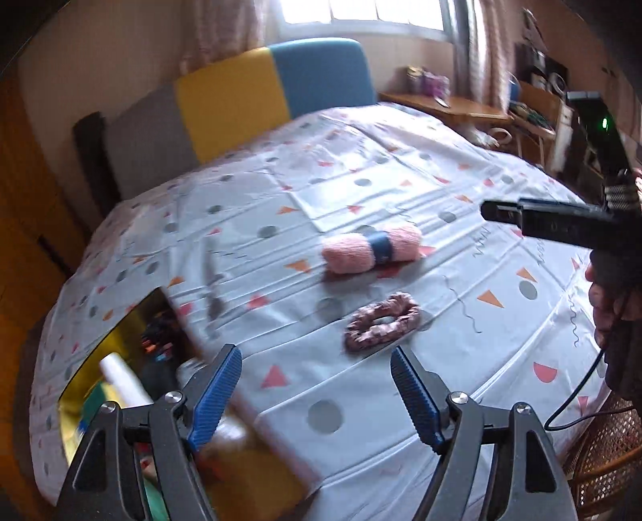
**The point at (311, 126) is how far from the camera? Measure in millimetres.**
642 millimetres

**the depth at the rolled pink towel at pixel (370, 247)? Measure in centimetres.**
27.3 centimetres

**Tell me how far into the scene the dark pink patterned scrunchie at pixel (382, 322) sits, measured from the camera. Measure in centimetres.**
23.5 centimetres

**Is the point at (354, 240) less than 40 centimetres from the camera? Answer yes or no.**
yes

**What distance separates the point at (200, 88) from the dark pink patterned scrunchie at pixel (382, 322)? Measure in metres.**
0.962 metres

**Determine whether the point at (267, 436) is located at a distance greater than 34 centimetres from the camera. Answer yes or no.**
no

